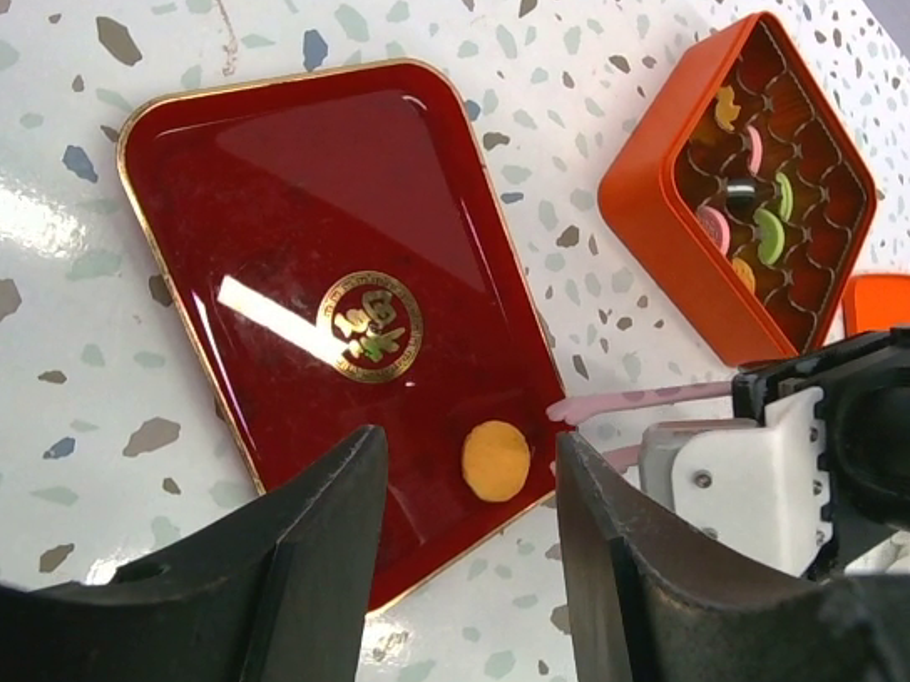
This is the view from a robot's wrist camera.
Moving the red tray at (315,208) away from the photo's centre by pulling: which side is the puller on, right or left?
left
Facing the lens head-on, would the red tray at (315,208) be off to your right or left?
right
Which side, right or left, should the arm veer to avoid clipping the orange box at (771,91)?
left
